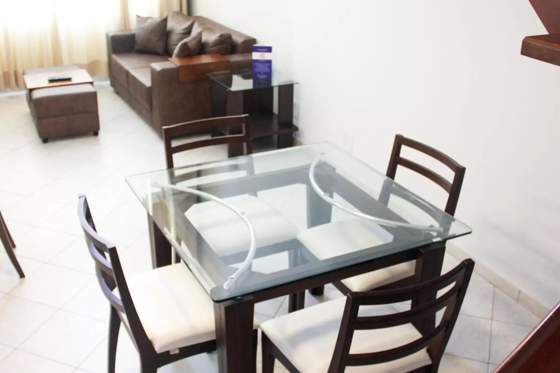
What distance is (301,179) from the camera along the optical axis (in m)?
2.74

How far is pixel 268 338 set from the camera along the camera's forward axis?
84.6 inches

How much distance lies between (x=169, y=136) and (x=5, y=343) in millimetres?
1169

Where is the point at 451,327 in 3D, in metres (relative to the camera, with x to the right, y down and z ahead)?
(0.55, 0.45, 2.00)

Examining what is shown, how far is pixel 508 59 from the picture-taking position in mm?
2849

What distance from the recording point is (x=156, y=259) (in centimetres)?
256

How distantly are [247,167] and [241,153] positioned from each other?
1.49m

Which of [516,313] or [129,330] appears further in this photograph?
[516,313]

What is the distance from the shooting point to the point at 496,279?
125 inches

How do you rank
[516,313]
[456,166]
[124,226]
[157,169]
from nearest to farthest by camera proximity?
[456,166] < [516,313] < [124,226] < [157,169]

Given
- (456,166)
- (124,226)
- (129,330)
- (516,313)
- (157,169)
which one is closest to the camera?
(129,330)

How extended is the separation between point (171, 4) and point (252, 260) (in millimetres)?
4820

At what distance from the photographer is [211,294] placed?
1900 mm

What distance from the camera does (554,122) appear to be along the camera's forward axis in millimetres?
2702

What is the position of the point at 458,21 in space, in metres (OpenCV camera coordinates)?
(0.88, -0.82, 3.08)

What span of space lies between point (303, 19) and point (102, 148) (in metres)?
1.82

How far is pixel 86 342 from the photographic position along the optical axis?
2684 mm

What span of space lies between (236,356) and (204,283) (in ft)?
0.88

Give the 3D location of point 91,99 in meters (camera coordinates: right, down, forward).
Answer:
(-1.50, -0.69, 4.78)

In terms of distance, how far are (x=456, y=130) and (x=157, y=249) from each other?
1.69 metres

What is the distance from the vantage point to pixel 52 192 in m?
3.99

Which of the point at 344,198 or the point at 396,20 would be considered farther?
the point at 396,20

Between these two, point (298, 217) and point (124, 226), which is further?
point (124, 226)
